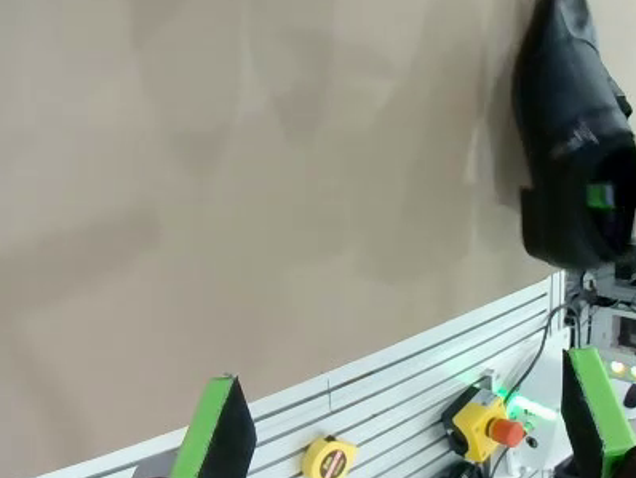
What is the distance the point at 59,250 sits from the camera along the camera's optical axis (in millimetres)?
321

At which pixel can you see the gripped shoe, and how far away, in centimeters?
[572, 131], 45.6 centimeters

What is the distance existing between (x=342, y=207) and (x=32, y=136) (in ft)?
0.78

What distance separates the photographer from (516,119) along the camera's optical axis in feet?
1.89

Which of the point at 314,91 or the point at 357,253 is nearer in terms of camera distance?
the point at 314,91

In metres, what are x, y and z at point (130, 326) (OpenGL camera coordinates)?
(-0.120, -0.056, -0.356)

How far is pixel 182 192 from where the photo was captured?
367 mm

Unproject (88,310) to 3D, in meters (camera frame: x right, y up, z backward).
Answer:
(-0.141, -0.044, -0.337)

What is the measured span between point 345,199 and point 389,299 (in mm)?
102

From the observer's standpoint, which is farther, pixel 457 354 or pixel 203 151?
pixel 457 354

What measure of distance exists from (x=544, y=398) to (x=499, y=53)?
1.839 ft

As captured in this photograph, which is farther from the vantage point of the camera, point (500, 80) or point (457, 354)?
point (457, 354)

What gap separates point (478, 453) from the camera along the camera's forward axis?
76.2 cm

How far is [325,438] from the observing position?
658 mm

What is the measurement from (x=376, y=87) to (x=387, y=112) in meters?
0.02

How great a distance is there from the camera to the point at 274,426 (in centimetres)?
61.1

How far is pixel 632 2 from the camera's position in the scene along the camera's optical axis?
29.23 inches

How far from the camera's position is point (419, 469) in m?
0.78
